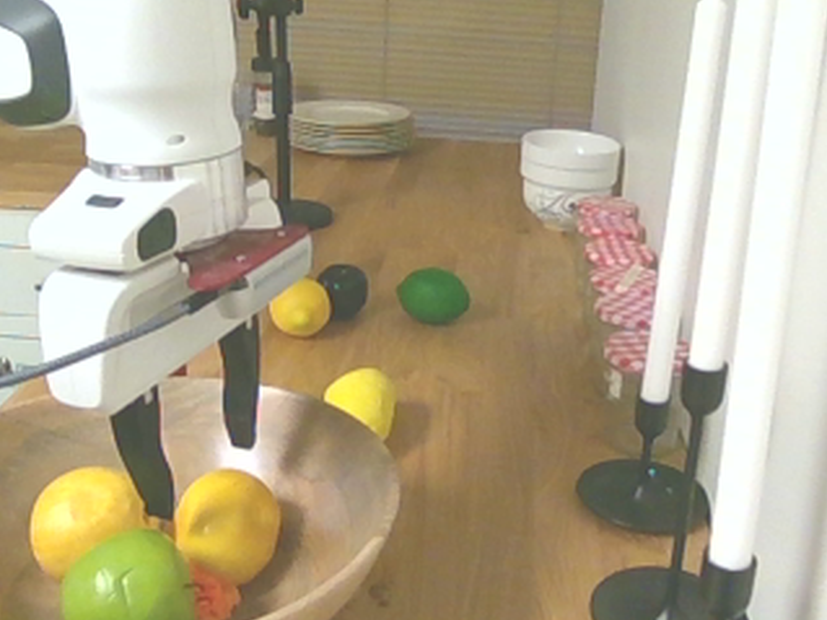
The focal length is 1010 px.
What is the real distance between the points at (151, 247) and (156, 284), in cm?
4.1
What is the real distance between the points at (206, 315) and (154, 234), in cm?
9.0
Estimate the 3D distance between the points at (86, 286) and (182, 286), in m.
0.07
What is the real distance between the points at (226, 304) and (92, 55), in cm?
17.3
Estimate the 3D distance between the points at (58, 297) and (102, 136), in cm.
9.0
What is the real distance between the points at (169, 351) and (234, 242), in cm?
8.3
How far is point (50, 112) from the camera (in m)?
0.56
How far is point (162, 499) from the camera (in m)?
0.60
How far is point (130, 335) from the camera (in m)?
0.55
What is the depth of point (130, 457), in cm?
59.5
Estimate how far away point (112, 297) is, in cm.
51.8
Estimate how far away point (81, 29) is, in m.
0.53
